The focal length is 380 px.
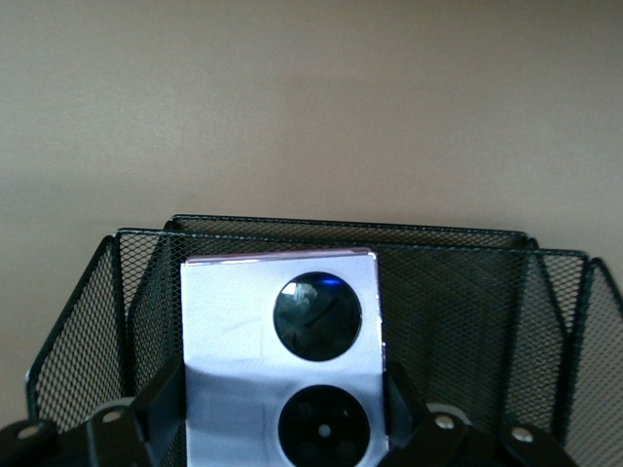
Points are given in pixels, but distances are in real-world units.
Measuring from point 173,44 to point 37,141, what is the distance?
0.381ft

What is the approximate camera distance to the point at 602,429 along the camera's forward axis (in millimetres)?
176

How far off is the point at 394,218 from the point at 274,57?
0.131 m

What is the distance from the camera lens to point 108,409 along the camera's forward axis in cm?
11.3

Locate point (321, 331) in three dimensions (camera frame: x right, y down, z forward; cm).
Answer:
(0.3, 3.5, 13.8)

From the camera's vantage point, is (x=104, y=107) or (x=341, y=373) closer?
(x=341, y=373)

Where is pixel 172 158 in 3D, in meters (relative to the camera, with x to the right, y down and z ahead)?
(-0.096, -0.052, 0.255)

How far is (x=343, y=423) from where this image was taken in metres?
0.135

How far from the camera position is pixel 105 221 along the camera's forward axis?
0.263 m

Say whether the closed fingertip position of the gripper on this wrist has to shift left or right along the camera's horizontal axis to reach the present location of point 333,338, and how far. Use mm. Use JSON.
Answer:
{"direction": "right", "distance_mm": 18}

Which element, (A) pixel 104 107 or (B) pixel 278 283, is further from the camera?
(A) pixel 104 107

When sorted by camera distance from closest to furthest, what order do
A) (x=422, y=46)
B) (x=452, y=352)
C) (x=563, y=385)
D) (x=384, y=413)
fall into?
1. (x=384, y=413)
2. (x=563, y=385)
3. (x=422, y=46)
4. (x=452, y=352)

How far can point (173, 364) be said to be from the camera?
141mm

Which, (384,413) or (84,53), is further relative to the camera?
(84,53)

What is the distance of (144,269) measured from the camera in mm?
226

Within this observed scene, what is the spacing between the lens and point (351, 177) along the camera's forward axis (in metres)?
0.253

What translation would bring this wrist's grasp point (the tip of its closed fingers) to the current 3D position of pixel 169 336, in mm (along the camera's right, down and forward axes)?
(-90, 11, 99)

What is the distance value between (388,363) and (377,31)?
7.97 inches

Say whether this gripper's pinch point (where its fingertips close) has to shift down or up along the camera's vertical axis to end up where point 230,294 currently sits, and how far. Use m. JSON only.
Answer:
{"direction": "up", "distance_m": 0.038}

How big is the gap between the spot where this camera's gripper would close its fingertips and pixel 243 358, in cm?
3.2

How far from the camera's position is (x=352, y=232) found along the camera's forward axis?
256 millimetres

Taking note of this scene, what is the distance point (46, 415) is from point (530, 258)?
276 mm

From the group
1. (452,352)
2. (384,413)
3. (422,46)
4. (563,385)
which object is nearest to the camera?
(384,413)

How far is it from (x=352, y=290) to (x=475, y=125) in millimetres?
168

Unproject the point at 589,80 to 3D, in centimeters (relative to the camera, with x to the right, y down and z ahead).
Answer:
(17.6, -9.9, 23.8)

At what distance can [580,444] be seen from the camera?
0.627 ft

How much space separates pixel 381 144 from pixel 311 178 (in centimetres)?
5.1
